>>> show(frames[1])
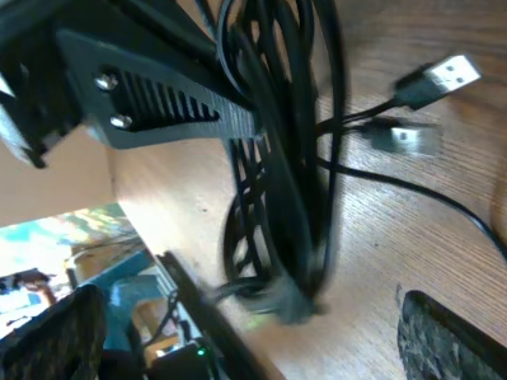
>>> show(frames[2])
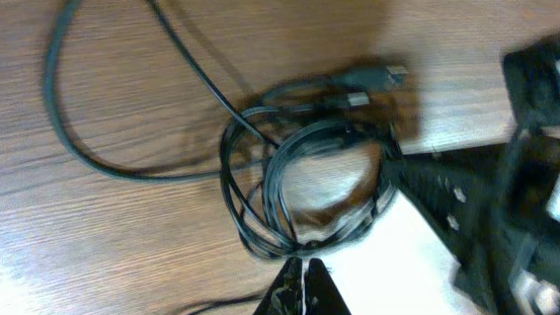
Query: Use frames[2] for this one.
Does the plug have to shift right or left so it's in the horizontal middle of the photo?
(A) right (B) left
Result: B
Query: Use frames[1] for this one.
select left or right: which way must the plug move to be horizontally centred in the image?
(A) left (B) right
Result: A
